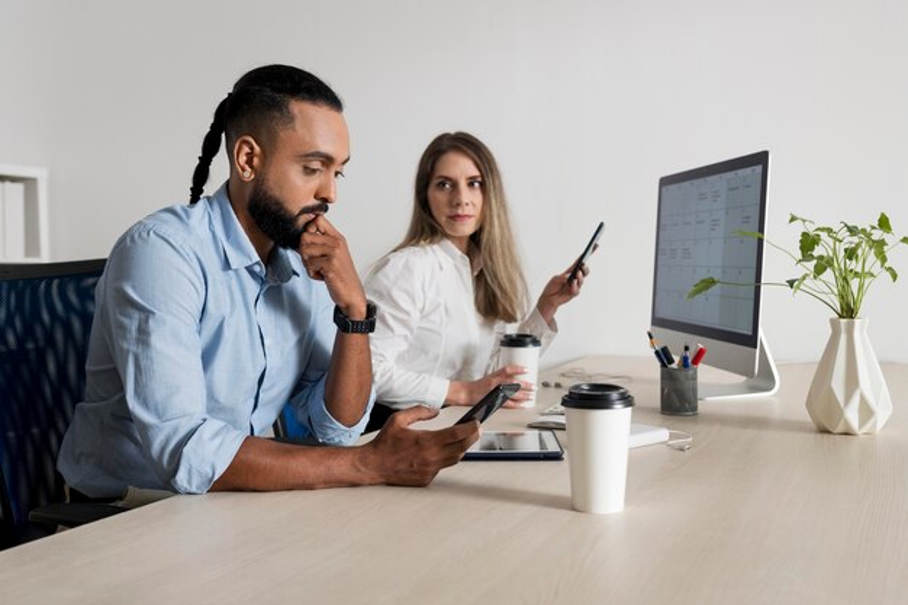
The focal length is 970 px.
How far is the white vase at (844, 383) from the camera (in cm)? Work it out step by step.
Edges: (849, 319), (849, 435)
True span across the line of sight ≈ 19.2 cm
Apparent span = 435 − 319 = 116 px
Depth = focal length × true span / apparent span = 970 × 19.2 / 116 = 160.6 cm
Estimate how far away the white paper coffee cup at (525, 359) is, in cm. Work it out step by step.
Edges: (529, 333), (523, 406)
True span across the line of sight ≈ 15.0 cm
Apparent span = √((529 − 523)² + (406 − 333)²) = 73 px
Depth = focal length × true span / apparent span = 970 × 15.0 / 73 = 199.3 cm
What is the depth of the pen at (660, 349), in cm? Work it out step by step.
Edges: (650, 330), (669, 367)
True span across the line of sight ≈ 8.2 cm
Apparent span = √((669 − 650)² + (367 − 330)²) = 42 px
Depth = focal length × true span / apparent span = 970 × 8.2 / 42 = 189.4 cm
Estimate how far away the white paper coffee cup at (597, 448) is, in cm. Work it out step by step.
Edges: (597, 382), (597, 514)
True span across the line of sight ≈ 15.2 cm
Apparent span = 514 − 382 = 132 px
Depth = focal length × true span / apparent span = 970 × 15.2 / 132 = 111.7 cm
